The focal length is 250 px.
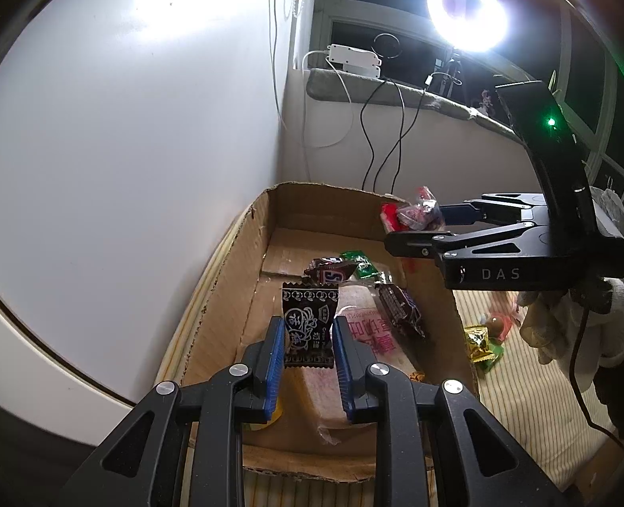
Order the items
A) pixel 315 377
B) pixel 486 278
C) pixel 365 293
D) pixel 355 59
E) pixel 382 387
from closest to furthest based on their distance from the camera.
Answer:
pixel 382 387 → pixel 486 278 → pixel 315 377 → pixel 365 293 → pixel 355 59

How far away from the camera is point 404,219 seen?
172mm

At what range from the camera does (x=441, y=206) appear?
189 mm

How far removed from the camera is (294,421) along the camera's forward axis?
140 millimetres

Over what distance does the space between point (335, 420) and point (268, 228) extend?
206 mm

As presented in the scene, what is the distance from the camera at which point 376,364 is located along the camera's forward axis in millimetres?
79

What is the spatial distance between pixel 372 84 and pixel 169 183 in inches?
20.16

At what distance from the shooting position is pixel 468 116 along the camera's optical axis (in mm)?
456

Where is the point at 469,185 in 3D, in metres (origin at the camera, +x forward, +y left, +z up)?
(0.585, -0.457, 0.201)

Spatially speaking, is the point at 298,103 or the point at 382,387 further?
the point at 298,103

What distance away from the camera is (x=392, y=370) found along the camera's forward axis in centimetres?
7.6

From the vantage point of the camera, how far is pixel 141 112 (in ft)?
0.363

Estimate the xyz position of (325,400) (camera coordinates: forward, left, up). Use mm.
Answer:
(126, -8, -86)

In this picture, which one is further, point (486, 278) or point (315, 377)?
point (315, 377)

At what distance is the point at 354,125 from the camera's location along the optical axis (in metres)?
0.536

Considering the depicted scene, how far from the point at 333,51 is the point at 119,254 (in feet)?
2.073

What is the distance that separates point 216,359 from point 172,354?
0.214 feet

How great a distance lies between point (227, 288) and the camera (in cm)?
16.9

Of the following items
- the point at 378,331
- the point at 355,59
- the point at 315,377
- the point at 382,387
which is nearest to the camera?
the point at 382,387

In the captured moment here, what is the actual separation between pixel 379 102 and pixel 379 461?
0.617 m

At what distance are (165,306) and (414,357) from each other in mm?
213

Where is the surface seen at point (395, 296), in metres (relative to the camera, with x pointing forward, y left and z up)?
(0.195, -0.070, -0.035)

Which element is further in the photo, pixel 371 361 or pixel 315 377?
pixel 315 377
